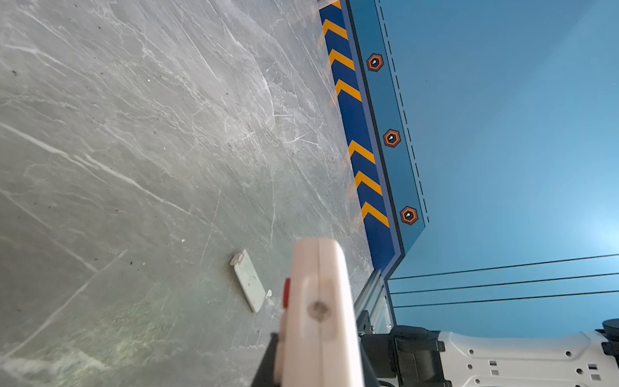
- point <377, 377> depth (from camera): 7.5 cm
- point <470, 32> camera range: 68.5 cm
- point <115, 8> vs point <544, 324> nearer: point <115, 8>
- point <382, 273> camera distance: 81.6 cm
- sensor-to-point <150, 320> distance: 20.3 cm
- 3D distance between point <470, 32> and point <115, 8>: 74.3 cm
